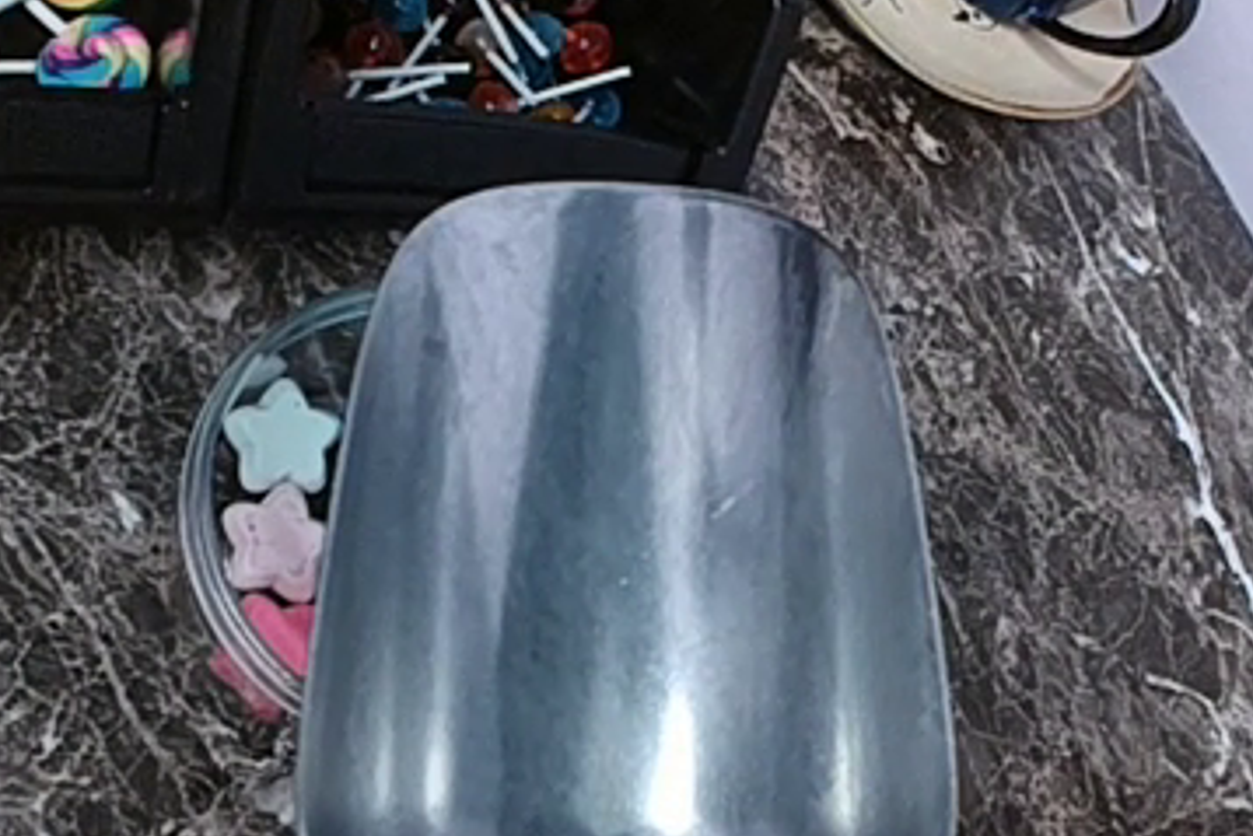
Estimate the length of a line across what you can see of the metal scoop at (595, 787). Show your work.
Real size ~ 5.9 cm
Endpoints: (299, 787), (953, 787)
Apparent size = 953 - 299 = 654 px
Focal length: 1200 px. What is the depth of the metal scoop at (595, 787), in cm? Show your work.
Depth = focal length * real size / apparent size = 1200 * 5.9 / 654 = 10.8 cm
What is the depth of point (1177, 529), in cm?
40.1
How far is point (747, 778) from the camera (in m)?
0.11
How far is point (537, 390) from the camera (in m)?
0.12
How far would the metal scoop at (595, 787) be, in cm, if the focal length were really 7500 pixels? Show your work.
Depth = focal length * real size / apparent size = 7500 * 5.9 / 654 = 67.7 cm
